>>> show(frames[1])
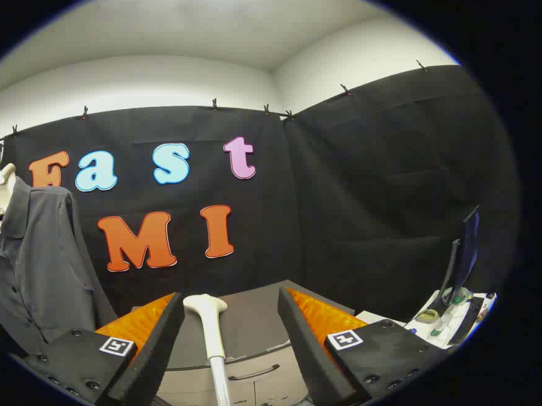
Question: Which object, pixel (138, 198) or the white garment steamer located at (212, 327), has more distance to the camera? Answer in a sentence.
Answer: Between pixel (138, 198) and the white garment steamer located at (212, 327), the one lying at greater depth is pixel (138, 198).

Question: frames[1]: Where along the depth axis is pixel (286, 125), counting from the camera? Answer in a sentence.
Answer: Pixel (286, 125) lies at roughly 153.4cm from the camera.

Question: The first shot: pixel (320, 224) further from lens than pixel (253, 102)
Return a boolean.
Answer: False

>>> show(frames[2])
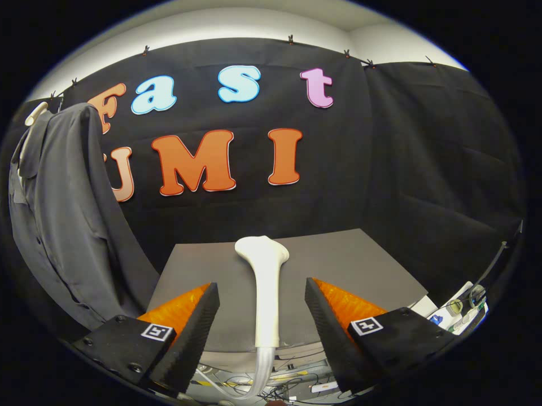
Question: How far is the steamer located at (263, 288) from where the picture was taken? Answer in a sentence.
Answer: The steamer located at (263, 288) lies at roughly 29.2cm from the camera.

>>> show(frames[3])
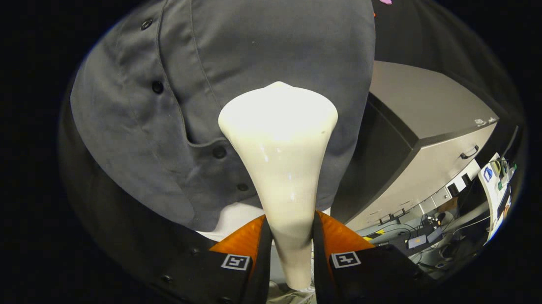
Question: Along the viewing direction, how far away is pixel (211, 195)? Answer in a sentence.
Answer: Pixel (211, 195) sits 23.7cm from the camera.

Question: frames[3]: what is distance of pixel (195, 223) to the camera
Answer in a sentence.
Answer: Pixel (195, 223) sits 30.0cm from the camera.

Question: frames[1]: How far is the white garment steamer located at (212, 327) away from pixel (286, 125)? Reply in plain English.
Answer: Straight-line distance, the white garment steamer located at (212, 327) to pixel (286, 125): 159.6cm.

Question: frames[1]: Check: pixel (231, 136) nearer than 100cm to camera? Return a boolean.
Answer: False

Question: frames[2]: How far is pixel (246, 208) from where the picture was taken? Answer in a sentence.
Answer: Looking through the camera, pixel (246, 208) is about 96.4cm away.

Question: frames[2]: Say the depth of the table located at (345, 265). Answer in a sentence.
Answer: From the lens, the table located at (345, 265) is about 36.6cm away.

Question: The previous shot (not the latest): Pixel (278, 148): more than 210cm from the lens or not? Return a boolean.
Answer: False

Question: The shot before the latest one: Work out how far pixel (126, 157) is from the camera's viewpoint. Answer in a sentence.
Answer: Along the camera's viewing axis, pixel (126, 157) is 65.5cm out.

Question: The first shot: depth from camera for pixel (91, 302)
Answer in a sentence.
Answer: The distance between the camera and pixel (91, 302) comes out to 23.3cm.

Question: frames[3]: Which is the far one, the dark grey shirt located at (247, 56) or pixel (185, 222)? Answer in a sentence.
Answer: From the camera's viewpoint, the farther of the dark grey shirt located at (247, 56) and pixel (185, 222) is pixel (185, 222).

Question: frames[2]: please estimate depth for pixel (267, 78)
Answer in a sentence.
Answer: Seen from the camera, pixel (267, 78) lies at a depth of 74.4cm.

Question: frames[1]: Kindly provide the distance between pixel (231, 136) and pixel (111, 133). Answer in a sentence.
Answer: The 3D distance between pixel (231, 136) and pixel (111, 133) comes to 76.4cm.

